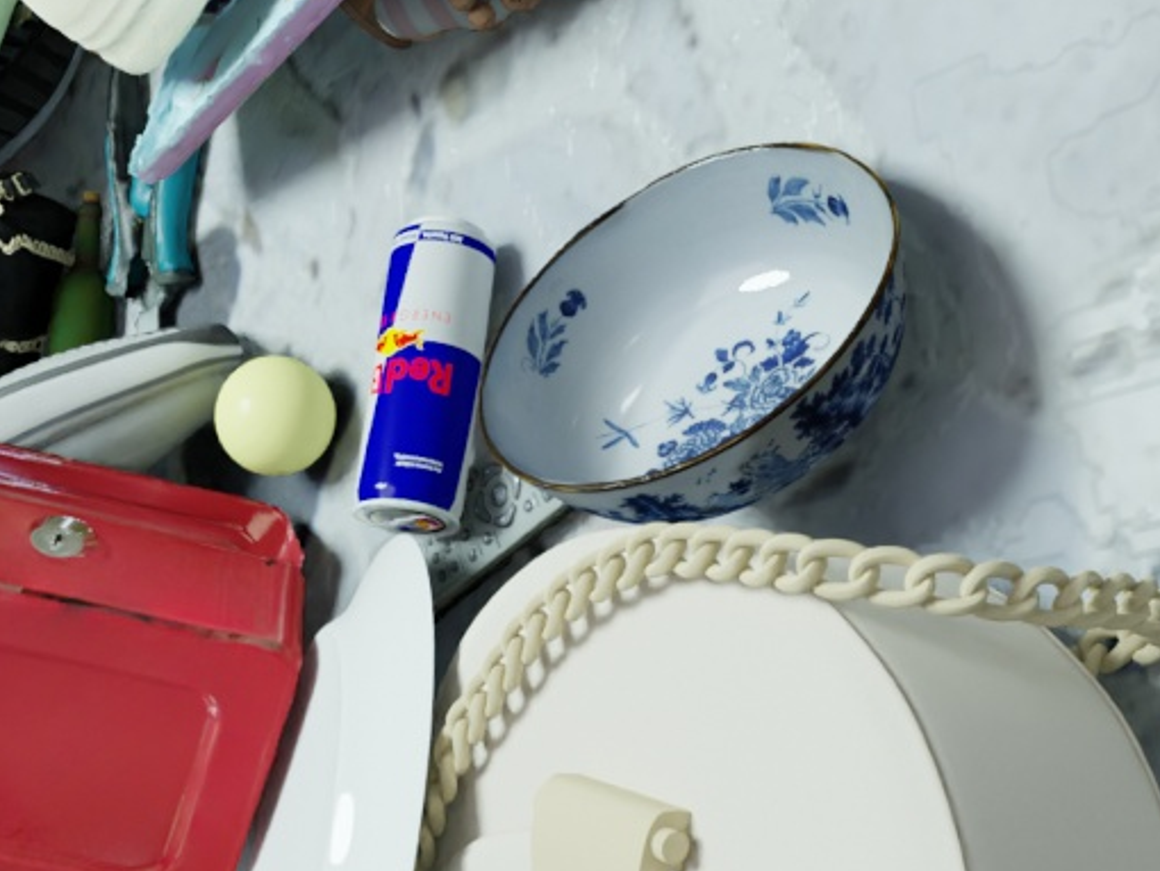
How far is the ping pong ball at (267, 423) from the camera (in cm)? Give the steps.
Opposite edges: (212, 416), (338, 416)
Real size ~ 4.2 cm
Size in pixels = 338 - 212 = 126 px
Focal length ~ 2090 px
Distance from the camera = focal length * real size / size in pixels = 2090 * 4.2 / 126 = 69.7 cm
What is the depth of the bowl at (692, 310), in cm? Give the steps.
Opposite edges: (490, 350), (902, 347)
Real size ~ 10.3 cm
Size in pixels = sqrt((902 - 490)**2 + (350 - 347)**2) = 412 px
Distance from the camera = focal length * real size / size in pixels = 2090 * 10.3 / 412 = 52.2 cm
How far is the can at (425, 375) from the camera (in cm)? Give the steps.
Opposite edges: (447, 219), (405, 532)
Real size ~ 9.5 cm
Size in pixels = sqrt((447 - 405)**2 + (532 - 219)**2) = 316 px
Distance from the camera = focal length * real size / size in pixels = 2090 * 9.5 / 316 = 62.8 cm
